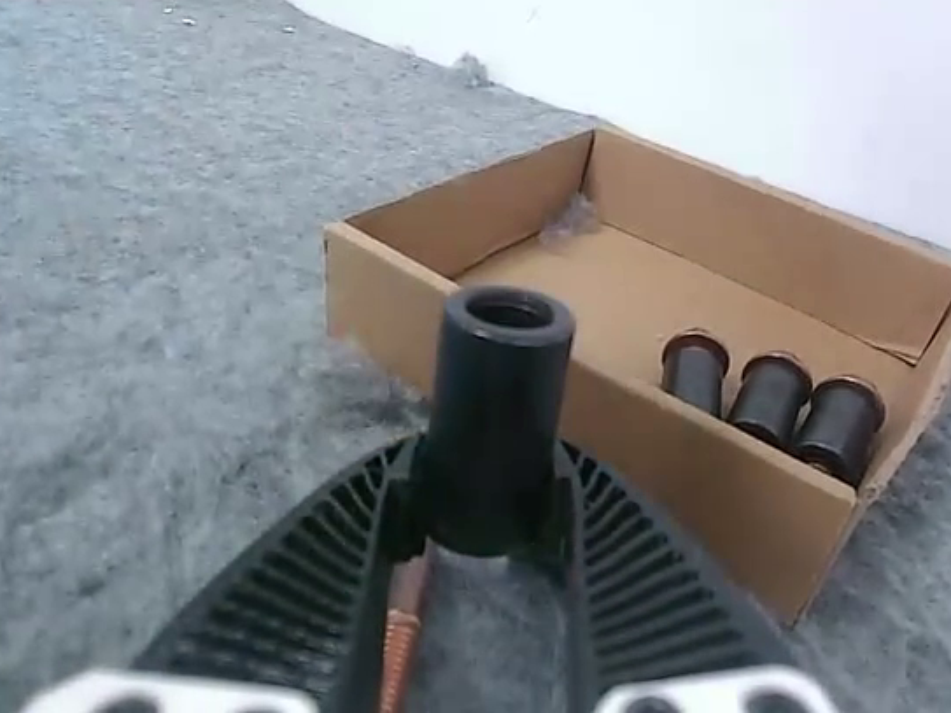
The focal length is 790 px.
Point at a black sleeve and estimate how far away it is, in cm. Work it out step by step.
Pixel: (498, 407)
Opposite edges: (471, 555), (511, 288)
Apparent size = √((511 - 471)² + (555 - 288)²) = 270 px
Physical size ≈ 3.7 cm
Depth = focal length · physical size / apparent size = 790 · 3.7 / 270 = 10.8 cm
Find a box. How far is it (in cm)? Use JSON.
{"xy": [690, 468], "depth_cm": 17.3}
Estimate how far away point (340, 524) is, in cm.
9.6
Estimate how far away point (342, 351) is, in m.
0.234
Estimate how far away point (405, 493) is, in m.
0.105
